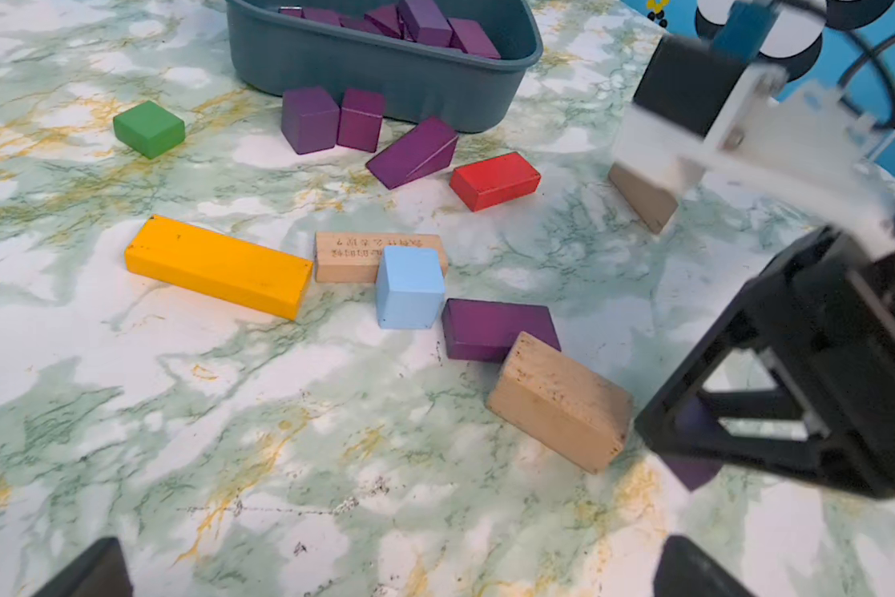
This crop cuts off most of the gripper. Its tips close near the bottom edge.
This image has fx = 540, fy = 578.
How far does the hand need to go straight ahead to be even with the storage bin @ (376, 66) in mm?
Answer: 345 mm
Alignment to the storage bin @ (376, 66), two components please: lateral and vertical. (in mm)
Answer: left 3 mm, up 29 mm
